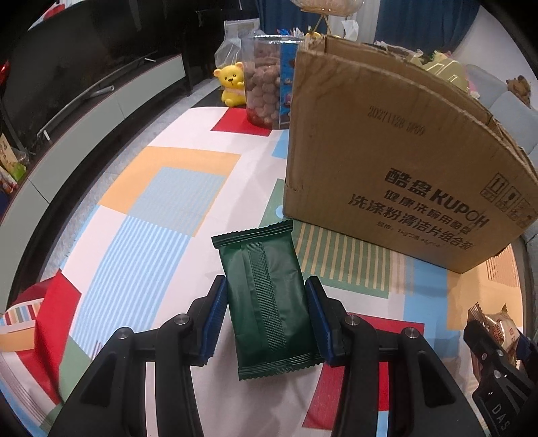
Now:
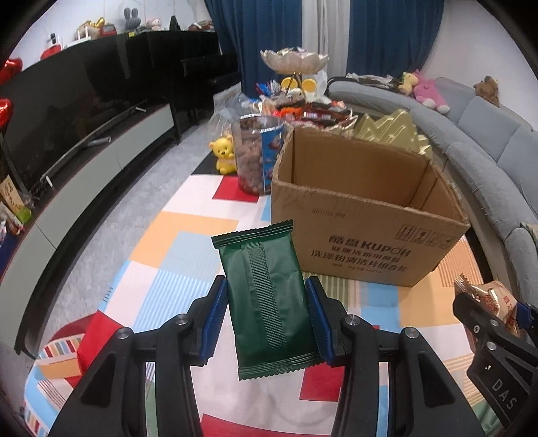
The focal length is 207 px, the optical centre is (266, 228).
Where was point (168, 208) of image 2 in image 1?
[155, 143]
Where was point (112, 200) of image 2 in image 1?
[113, 151]
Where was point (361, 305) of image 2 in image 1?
[406, 291]
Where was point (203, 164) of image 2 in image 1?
[206, 98]
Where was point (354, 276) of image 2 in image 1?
[402, 247]
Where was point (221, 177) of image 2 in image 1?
[225, 109]
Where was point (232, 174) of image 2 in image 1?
[240, 107]
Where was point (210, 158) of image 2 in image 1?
[216, 92]
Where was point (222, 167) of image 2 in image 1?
[229, 97]
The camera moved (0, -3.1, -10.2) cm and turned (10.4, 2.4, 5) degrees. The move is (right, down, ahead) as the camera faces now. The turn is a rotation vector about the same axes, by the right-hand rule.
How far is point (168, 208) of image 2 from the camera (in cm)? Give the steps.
In image 1: (155, 143)
Lens distortion: too large to triangulate
Depth ≈ 40.2 cm
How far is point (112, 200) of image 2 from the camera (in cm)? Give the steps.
In image 1: (113, 151)
Lens distortion: too large to triangulate
Depth ≈ 107.0 cm
